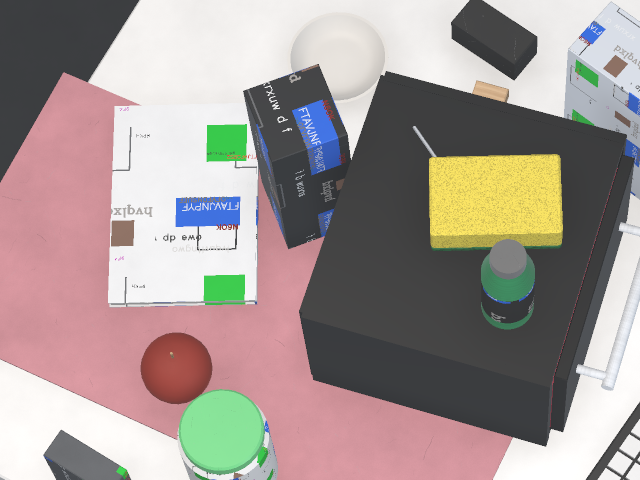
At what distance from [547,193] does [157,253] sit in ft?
1.328

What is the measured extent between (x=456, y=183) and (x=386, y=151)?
8.6cm

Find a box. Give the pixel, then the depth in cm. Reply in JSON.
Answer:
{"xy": [299, 151], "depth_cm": 221.4}

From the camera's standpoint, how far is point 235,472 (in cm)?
220.6

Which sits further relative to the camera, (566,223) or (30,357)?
(30,357)

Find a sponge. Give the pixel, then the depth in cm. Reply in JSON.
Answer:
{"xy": [495, 201], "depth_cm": 218.5}

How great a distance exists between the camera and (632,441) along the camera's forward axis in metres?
2.293

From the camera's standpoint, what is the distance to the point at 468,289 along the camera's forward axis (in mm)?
2197

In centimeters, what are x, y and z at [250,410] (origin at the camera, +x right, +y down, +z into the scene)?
(-6.0, 14.6, 220.9)

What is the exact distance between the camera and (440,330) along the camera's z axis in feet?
7.167

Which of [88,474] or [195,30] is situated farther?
[195,30]

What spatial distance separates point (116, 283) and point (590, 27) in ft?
1.639

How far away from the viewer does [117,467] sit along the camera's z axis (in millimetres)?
2238

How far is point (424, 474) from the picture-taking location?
2.307m

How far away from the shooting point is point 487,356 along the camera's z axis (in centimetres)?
217.3

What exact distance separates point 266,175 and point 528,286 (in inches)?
12.79

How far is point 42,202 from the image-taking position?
2.431 meters

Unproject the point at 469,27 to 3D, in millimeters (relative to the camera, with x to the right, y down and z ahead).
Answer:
(141, -201, 2434)
